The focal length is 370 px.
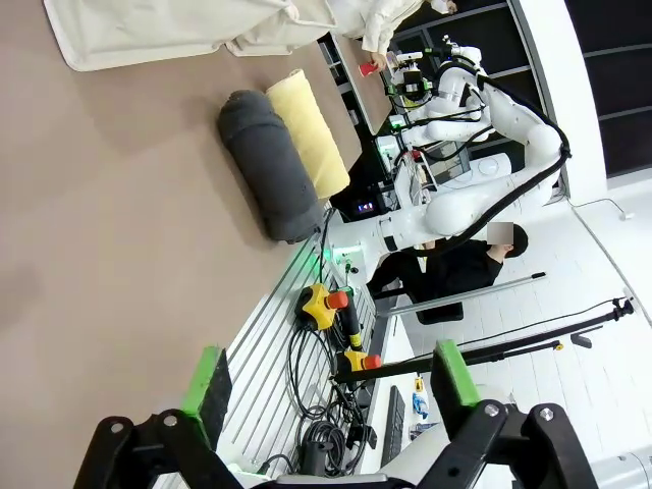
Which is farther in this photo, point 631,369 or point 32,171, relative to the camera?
point 631,369

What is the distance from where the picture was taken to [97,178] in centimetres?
26.5

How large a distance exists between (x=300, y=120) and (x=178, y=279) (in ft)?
1.158

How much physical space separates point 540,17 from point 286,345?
3944 millimetres

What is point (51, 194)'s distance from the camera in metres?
0.222

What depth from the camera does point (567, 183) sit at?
3425mm

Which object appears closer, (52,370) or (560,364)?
(52,370)

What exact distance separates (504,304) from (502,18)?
9.524 ft

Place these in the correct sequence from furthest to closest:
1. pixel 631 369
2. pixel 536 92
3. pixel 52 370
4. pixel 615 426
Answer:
pixel 536 92 → pixel 631 369 → pixel 615 426 → pixel 52 370

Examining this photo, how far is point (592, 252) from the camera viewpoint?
2.679 meters

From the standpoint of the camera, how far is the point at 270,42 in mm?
533

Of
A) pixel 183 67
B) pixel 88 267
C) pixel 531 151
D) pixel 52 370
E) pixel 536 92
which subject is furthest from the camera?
pixel 536 92

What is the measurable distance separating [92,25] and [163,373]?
0.311m

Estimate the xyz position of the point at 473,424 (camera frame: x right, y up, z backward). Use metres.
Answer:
(0.040, -0.047, -0.087)

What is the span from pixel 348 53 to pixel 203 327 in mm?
1955

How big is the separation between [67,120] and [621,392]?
101.92 inches

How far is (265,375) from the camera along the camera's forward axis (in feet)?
2.116

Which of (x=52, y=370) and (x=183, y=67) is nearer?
(x=52, y=370)

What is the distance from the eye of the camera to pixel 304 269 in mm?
880

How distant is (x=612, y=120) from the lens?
2.999m

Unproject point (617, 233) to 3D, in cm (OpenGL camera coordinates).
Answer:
(273.2, 15.7, -267.2)

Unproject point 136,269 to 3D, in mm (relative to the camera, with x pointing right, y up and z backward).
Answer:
(-161, -16, -286)

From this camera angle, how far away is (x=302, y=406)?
2.292 ft
